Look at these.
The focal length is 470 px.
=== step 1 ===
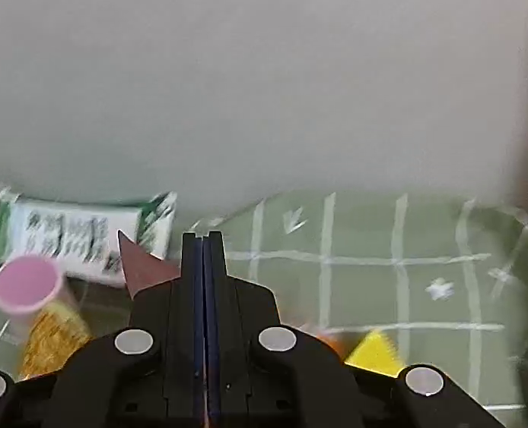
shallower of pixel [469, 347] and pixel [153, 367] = pixel [153, 367]
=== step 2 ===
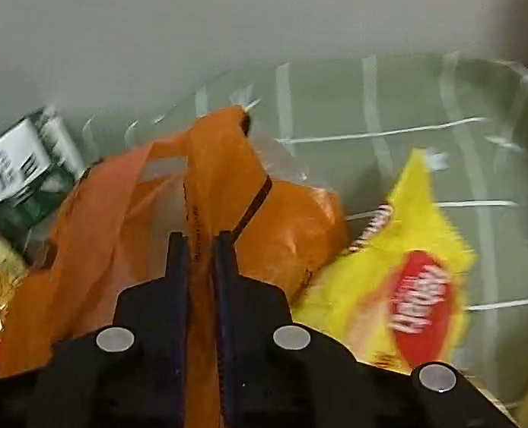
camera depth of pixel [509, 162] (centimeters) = 24.8
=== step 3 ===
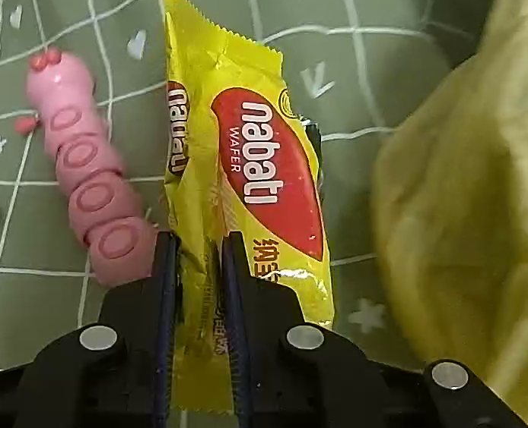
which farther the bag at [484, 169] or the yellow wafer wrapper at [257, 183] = yellow wafer wrapper
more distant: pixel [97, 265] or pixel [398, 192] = pixel [97, 265]
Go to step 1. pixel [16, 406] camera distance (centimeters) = 6.8
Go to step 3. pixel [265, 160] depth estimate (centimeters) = 13.3
